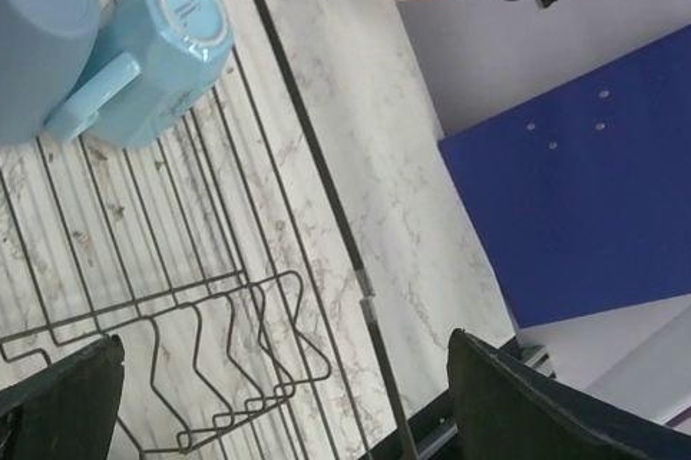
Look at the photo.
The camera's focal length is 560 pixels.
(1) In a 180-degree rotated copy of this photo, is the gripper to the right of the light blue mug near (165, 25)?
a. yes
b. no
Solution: b.
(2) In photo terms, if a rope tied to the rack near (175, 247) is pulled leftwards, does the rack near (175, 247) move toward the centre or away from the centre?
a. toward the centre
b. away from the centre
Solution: b.
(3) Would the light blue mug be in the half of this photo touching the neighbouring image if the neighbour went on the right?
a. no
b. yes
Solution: a.
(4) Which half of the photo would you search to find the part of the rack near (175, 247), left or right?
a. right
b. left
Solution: b.
